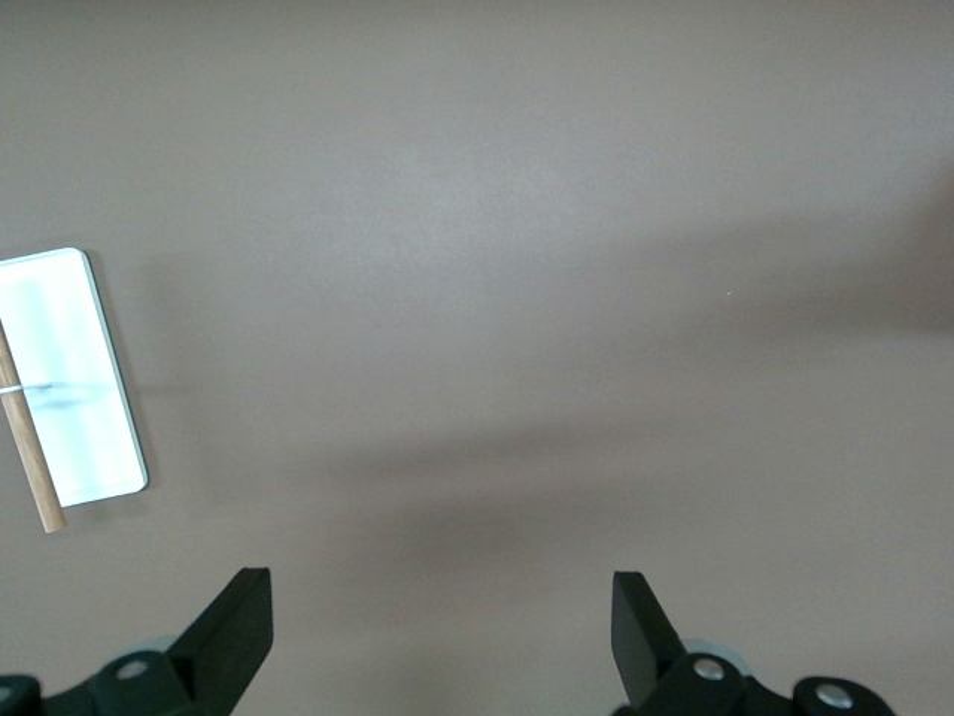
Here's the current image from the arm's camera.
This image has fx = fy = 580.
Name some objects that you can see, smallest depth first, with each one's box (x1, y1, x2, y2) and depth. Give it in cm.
- wooden stick: [0, 322, 67, 533]; 46.9 cm
- white rectangular board: [0, 248, 148, 507]; 53.6 cm

